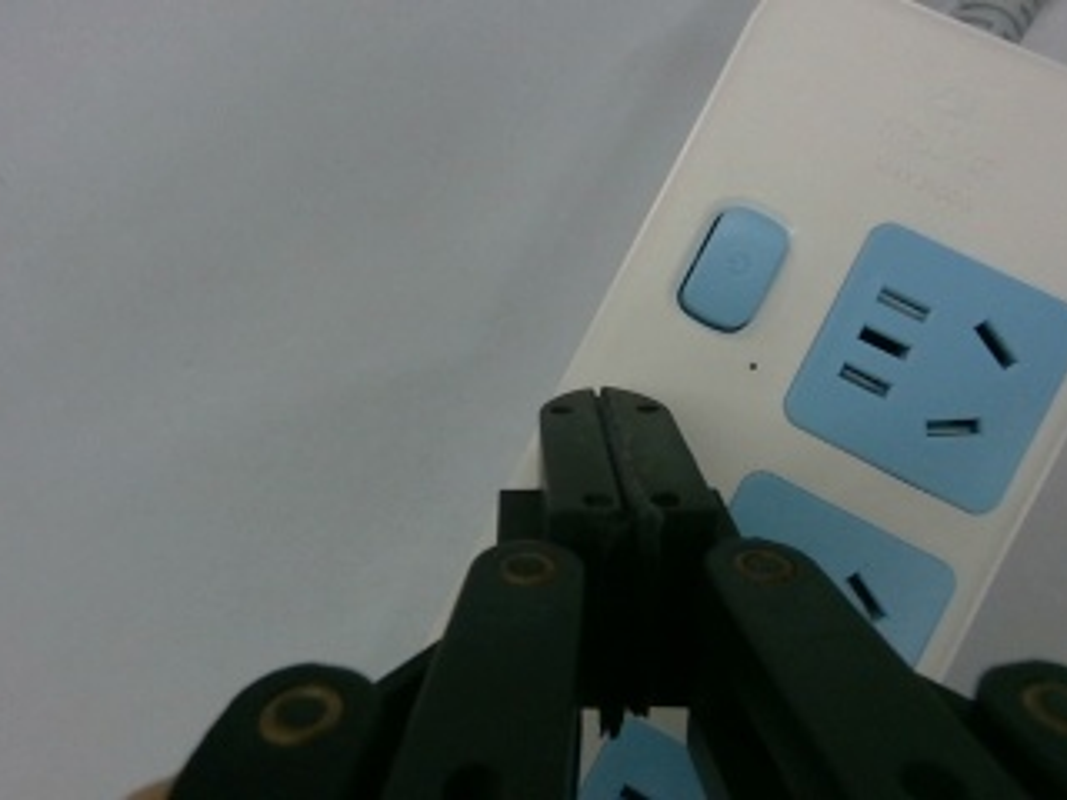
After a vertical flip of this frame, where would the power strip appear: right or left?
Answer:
right
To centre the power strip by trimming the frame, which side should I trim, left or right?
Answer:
left
